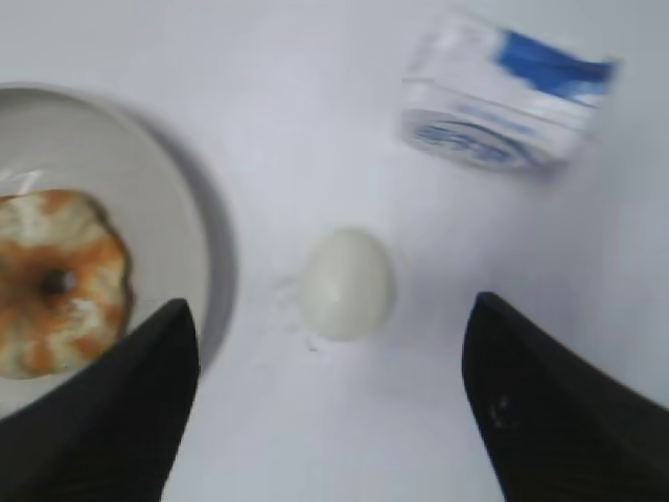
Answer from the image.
Planning a pinch grasp on the egg-like ball located at (347, 283): how wide is it, in millimetres? Answer in JSON.
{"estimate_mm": 57}
